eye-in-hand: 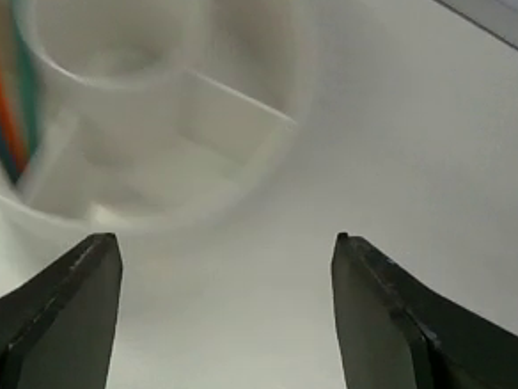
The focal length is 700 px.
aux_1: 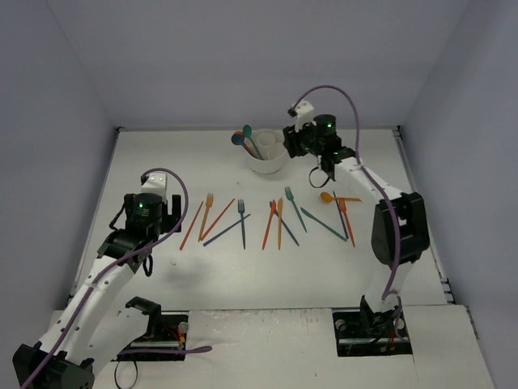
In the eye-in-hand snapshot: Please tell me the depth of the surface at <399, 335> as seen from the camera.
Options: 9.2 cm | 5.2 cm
9.2 cm
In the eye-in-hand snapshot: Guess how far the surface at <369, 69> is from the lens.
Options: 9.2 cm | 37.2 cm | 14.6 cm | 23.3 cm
37.2 cm
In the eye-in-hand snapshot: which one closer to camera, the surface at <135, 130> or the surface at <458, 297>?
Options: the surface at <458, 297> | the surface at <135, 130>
the surface at <135, 130>
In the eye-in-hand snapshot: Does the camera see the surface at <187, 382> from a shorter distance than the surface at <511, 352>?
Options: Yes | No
No
